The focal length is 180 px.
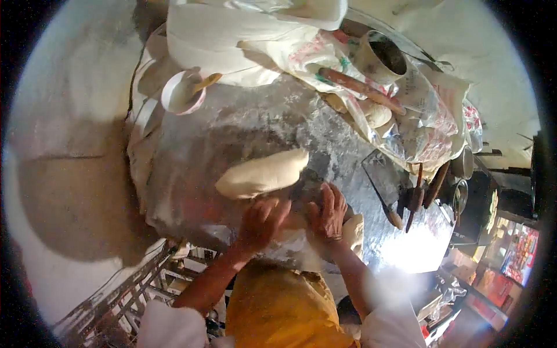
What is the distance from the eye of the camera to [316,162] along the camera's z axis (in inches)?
19.15

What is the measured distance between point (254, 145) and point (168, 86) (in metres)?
0.306

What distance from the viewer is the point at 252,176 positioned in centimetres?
40.3

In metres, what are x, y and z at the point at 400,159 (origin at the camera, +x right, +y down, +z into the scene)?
(0.412, -0.057, 0.475)

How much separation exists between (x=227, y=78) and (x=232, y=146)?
0.640 ft

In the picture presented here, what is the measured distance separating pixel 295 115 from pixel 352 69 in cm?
21.2

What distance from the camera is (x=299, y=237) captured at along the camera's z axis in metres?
0.490

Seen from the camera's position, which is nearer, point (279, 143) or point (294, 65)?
point (294, 65)

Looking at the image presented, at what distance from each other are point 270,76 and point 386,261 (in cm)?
73.0

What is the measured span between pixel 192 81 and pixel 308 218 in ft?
1.608

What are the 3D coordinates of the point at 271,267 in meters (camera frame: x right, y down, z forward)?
(-0.009, 0.288, 0.512)

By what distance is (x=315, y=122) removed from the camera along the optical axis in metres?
0.478

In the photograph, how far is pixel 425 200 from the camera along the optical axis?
501 millimetres

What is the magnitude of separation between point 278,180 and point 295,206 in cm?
10.6

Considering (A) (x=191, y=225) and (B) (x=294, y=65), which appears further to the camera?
(A) (x=191, y=225)

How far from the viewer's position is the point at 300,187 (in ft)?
1.574

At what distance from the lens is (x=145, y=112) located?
18.74 inches

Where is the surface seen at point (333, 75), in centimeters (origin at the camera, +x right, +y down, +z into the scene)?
(15.1, -25.9, 38.4)

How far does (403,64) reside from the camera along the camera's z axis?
0.325m

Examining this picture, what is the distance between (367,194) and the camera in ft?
1.644
